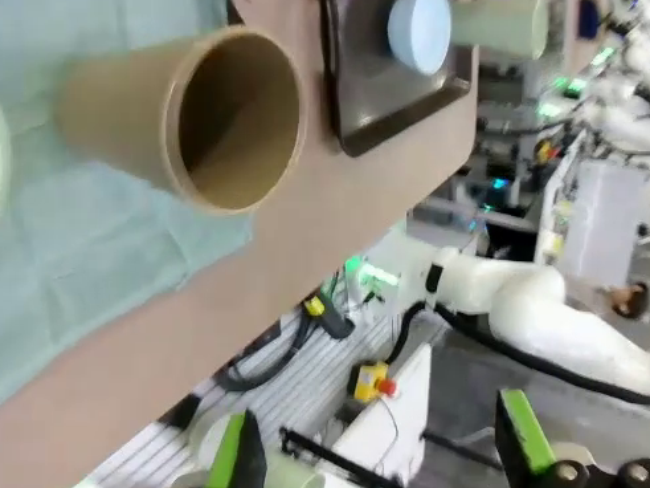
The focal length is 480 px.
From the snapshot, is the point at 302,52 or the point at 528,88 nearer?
the point at 302,52

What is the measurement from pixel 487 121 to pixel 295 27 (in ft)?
7.673

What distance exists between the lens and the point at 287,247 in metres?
0.558

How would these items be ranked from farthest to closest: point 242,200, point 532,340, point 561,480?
point 532,340, point 242,200, point 561,480

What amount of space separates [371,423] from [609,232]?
199.2 cm

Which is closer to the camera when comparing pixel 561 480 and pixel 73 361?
pixel 561 480

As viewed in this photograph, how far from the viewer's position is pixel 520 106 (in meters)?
2.371

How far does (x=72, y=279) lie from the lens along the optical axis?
0.322 metres

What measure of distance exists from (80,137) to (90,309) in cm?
13.9

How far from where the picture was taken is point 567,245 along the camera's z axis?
8.318 feet

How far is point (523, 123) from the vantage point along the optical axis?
2379 mm

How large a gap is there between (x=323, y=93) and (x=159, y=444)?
0.535m

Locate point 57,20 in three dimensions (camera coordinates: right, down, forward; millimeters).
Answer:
(-181, -148, 263)

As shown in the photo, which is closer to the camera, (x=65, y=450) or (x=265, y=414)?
(x=65, y=450)

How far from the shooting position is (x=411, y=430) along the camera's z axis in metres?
1.407

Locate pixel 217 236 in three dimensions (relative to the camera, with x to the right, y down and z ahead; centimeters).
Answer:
(-9.9, -0.7, 43.5)

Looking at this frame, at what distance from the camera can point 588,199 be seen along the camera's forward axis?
244.7 centimetres

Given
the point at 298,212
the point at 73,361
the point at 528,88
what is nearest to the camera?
the point at 73,361

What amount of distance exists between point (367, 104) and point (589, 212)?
2337 millimetres

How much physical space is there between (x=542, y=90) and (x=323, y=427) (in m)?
2.150

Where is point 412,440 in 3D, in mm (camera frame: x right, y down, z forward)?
(278, 641, 1456)

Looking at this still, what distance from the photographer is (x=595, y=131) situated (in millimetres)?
2458

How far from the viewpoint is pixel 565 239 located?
101.09 inches
